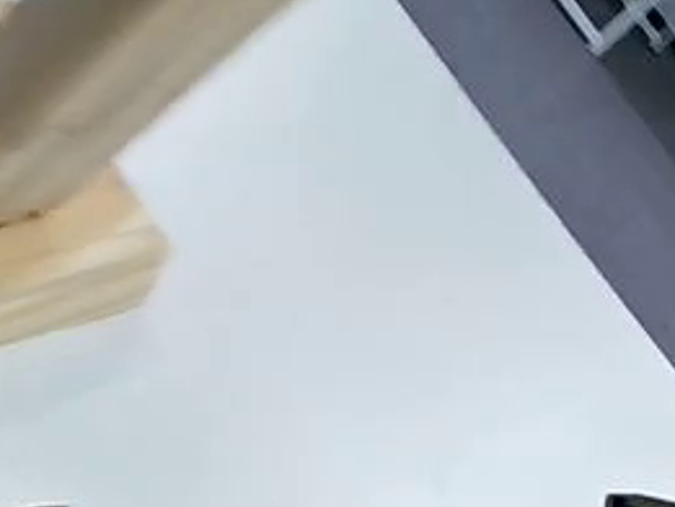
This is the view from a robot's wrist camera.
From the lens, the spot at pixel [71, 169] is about 183 mm away.
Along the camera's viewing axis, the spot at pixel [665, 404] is 398 mm out.
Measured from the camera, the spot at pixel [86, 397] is 207 mm away.
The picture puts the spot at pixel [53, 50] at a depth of 147 mm.
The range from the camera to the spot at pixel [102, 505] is 189 mm.
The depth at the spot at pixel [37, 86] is 151 mm.
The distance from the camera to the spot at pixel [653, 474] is 352 mm.
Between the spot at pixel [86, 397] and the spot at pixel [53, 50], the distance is 95 mm.
